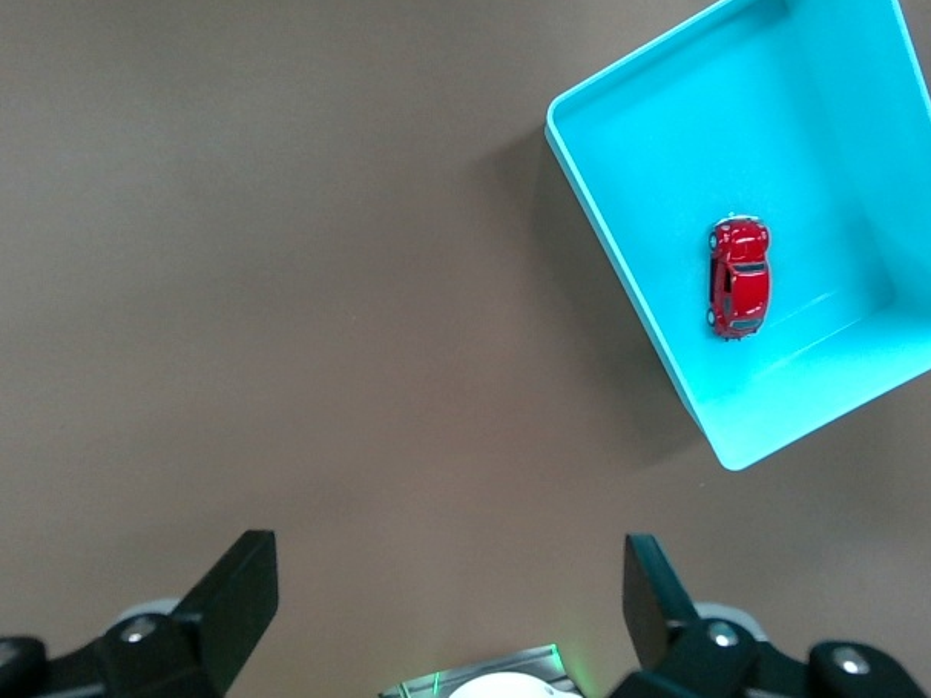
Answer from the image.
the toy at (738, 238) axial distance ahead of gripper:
35.0 centimetres
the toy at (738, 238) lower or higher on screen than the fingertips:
Higher
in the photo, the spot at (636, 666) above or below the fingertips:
Below
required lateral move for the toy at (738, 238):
Right
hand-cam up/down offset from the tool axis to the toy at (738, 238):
Up by 9.9 centimetres
